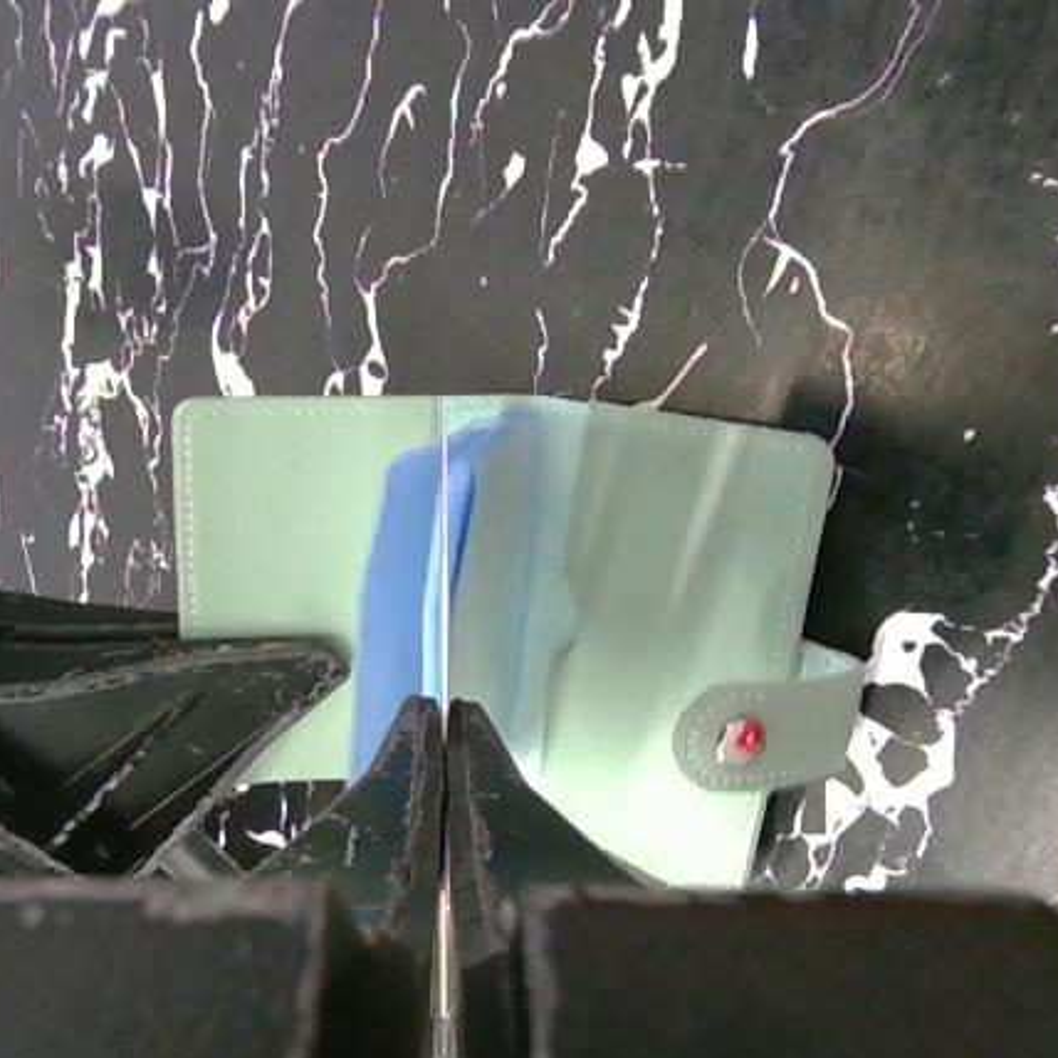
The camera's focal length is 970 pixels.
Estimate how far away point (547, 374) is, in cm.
23.1
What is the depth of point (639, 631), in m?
0.215
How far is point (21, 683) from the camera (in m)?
0.203
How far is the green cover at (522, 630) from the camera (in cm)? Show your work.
Actual size ≈ 14.8 cm
Edge pixels: (180, 593), (858, 668)
Apparent size = √((858 − 180)² + (668 − 593)²) = 682 px
Distance from the camera = focal length × actual size ÷ apparent size = 970 × 14.8 ÷ 682 = 21.0 cm
